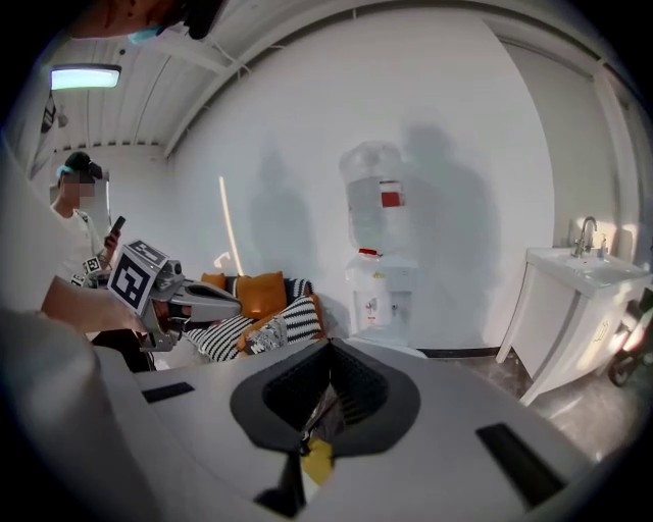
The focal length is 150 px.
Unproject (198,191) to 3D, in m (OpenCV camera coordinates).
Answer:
(-1.577, -0.860, 1.412)

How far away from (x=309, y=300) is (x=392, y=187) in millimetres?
830

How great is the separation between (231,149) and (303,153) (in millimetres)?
839

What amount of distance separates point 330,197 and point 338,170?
0.540 feet

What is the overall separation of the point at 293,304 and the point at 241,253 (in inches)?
31.45

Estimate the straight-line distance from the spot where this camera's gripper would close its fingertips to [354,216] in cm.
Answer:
58.6

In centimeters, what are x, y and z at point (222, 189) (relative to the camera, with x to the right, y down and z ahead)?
(-104.3, -71.9, 123.7)

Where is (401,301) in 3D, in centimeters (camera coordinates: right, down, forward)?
(28.9, 15.6, 58.1)

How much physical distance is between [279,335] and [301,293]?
39.7 cm

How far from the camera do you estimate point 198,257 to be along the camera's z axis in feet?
5.648

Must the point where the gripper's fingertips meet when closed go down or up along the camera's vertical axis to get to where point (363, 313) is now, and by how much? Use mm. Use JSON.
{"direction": "down", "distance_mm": 180}

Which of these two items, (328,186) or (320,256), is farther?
(320,256)

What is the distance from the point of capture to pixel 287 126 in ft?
2.777

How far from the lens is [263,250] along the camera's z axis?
3.985 ft

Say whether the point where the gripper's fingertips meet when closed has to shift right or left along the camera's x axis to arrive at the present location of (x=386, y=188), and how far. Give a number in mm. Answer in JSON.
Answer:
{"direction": "right", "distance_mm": 213}

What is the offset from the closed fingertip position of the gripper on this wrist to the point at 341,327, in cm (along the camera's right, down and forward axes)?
(9.2, 44.7, 102.3)

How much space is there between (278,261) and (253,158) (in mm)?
865

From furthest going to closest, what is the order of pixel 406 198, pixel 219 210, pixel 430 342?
1. pixel 219 210
2. pixel 430 342
3. pixel 406 198

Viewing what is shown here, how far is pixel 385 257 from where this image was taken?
620mm

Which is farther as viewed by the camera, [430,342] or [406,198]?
[430,342]

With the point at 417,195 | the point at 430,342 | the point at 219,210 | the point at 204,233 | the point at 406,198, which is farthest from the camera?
the point at 204,233

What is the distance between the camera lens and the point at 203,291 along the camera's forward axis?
198 mm

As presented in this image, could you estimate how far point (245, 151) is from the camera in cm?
102.9

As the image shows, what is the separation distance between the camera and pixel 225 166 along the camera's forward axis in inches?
45.35

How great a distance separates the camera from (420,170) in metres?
0.650

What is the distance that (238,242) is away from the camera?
4.346 feet
